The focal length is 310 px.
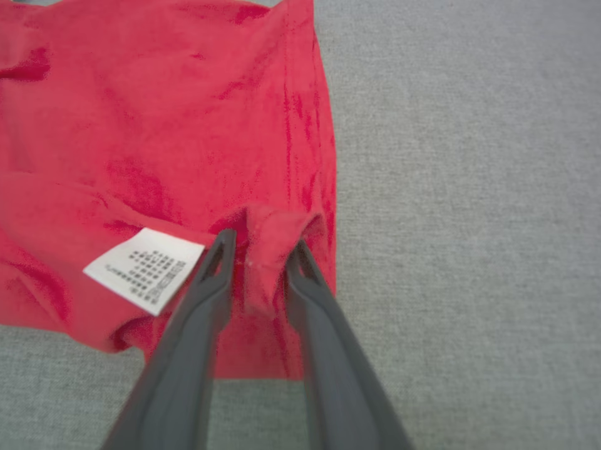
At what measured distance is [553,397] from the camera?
12.9 centimetres

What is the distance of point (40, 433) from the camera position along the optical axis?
0.342ft

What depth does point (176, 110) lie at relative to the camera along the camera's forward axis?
14.7 centimetres

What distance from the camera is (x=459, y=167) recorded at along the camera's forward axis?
164 mm

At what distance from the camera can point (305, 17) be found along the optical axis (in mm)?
191

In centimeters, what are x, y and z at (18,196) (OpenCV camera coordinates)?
(-12.0, -1.2, 11.4)

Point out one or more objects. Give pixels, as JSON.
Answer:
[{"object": "white label", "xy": [144, 268]}]

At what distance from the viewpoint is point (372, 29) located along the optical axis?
0.206 metres

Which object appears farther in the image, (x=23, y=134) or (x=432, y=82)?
(x=432, y=82)

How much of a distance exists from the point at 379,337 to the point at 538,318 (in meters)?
0.069

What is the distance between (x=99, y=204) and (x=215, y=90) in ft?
0.270

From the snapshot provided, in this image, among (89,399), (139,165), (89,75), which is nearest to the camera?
(89,399)

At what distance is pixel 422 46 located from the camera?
20.2 cm

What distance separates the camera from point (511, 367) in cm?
13.1

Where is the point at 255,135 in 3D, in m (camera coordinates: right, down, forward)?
(-0.023, -0.045, 0.152)

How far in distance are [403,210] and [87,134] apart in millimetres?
164

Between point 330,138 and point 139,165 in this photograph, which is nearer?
point 139,165

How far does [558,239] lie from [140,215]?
191 mm
